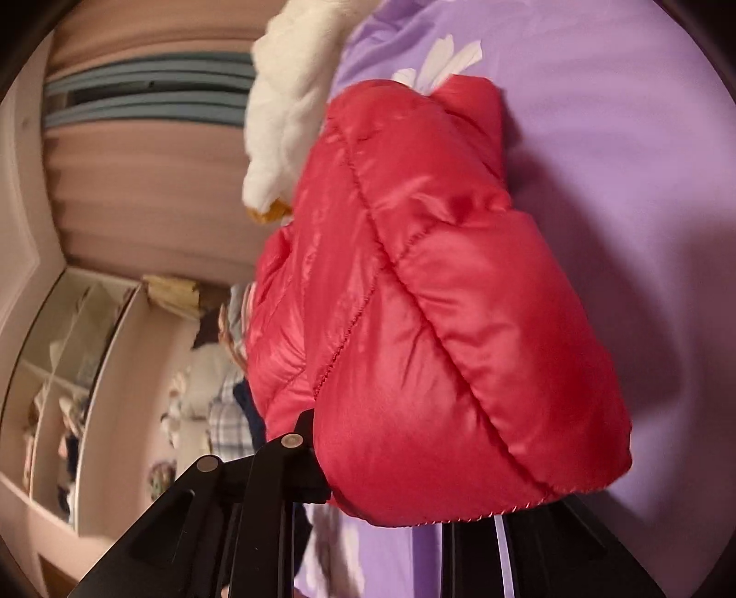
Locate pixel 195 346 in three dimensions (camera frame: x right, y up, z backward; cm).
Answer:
(-97.8, -17.1, -141.4)

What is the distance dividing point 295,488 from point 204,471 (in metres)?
0.027

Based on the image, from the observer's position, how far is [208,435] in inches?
37.84

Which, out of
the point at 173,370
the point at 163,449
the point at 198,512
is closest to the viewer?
the point at 198,512

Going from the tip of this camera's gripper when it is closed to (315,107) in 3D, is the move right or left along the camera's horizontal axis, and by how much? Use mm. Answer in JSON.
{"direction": "left", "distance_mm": 83}

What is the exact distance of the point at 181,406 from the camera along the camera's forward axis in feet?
4.063

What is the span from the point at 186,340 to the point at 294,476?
1840 millimetres

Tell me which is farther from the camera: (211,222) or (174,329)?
(174,329)

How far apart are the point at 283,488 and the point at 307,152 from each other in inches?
20.71

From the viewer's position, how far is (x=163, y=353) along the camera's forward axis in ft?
4.714

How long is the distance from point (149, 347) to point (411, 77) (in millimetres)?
1914

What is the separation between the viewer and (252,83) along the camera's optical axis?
0.793 metres

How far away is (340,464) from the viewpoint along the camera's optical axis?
0.226ft

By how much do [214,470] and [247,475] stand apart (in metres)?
0.011

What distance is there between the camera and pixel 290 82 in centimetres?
32.3

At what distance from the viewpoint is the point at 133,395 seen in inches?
48.04

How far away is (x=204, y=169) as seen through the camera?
3.524ft

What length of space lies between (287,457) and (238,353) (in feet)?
2.365

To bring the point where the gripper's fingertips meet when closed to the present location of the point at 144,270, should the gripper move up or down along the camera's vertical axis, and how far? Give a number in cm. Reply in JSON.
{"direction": "up", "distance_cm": 33.5}

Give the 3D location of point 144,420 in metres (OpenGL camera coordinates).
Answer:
(-1.275, -0.598, -1.182)

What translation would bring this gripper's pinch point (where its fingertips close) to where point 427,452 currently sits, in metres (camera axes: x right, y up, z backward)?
(0.012, 0.008, 0.075)

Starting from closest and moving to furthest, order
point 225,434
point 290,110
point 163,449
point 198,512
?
1. point 198,512
2. point 290,110
3. point 225,434
4. point 163,449

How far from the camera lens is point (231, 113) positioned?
87.7 centimetres

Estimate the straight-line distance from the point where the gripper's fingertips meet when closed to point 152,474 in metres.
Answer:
1.558

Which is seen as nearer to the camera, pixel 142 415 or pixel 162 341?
pixel 142 415

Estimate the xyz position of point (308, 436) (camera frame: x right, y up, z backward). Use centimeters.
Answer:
(-1.8, -3.7, -8.1)
